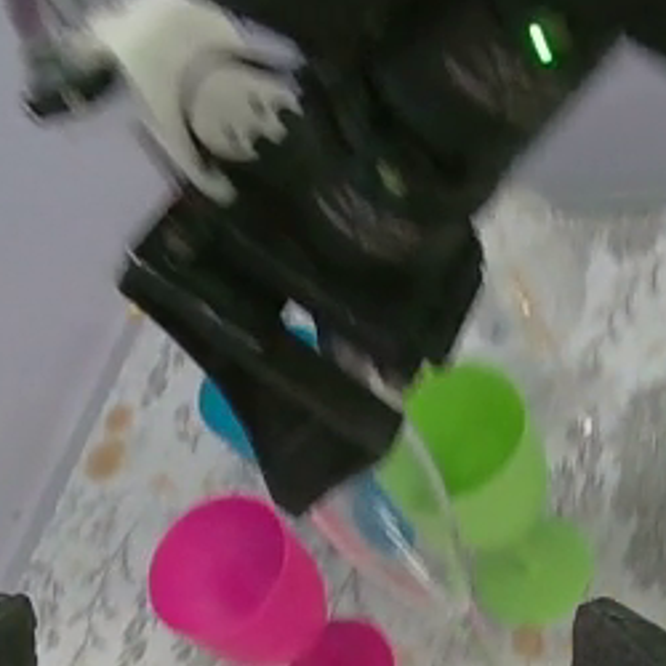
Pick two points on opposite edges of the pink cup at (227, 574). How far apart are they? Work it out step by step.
Actual size ~ 10.1 cm
Edges: (175, 522), (305, 652)
Size in pixels = sqrt((305 - 175)**2 + (652 - 522)**2) = 184 px
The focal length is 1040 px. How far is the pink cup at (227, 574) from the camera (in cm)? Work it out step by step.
Distance from the camera = focal length * actual size / size in pixels = 1040 * 10.1 / 184 = 57.1 cm
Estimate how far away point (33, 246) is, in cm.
85.9
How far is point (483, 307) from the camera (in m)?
0.775
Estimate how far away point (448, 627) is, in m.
0.656
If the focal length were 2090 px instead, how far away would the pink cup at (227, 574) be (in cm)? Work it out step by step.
Distance from the camera = focal length * actual size / size in pixels = 2090 * 10.1 / 184 = 114.7 cm
